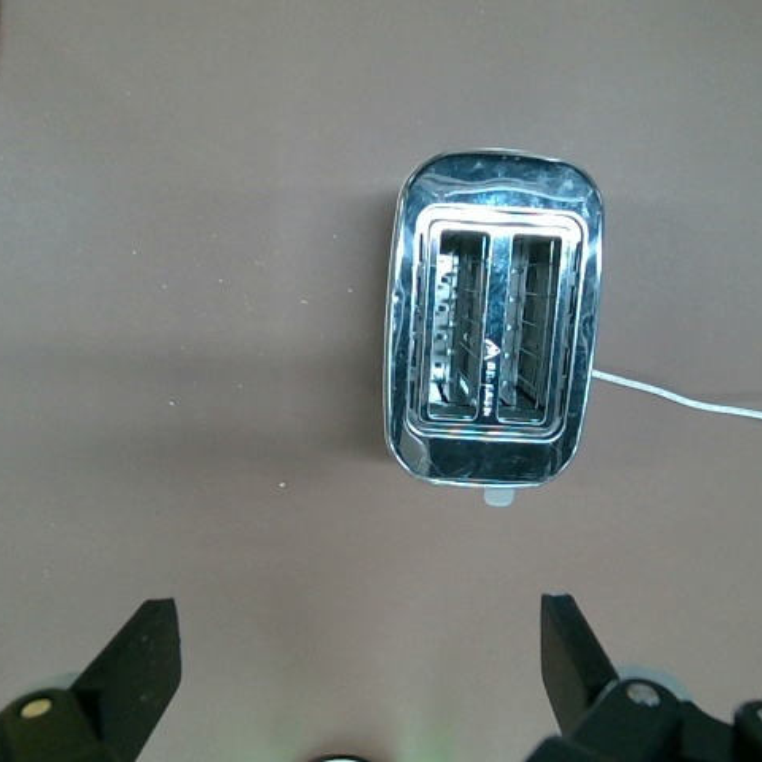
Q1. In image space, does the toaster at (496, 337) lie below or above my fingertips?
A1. above

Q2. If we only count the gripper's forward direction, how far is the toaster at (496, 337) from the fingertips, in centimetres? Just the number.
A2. 29.2

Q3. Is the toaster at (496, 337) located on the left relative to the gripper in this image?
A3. no

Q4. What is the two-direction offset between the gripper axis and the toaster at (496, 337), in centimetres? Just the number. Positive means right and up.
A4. 8.3, 6.0

